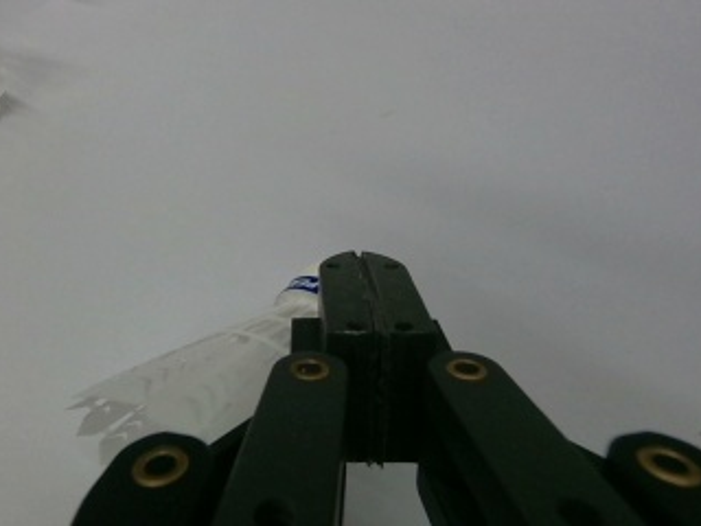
Q1. Let me know whether the point at column 423, row 342 is farther from the camera than 4 cm.
A1. Yes

Q2. Taking depth into account, what's the distance between the point at column 423, row 342 and the point at column 18, row 446? I need it in cm.
A2. 12.4

Q3. Tell me the distance from the camera to the point at column 40, row 233. I need it in cm.
A3. 17.1

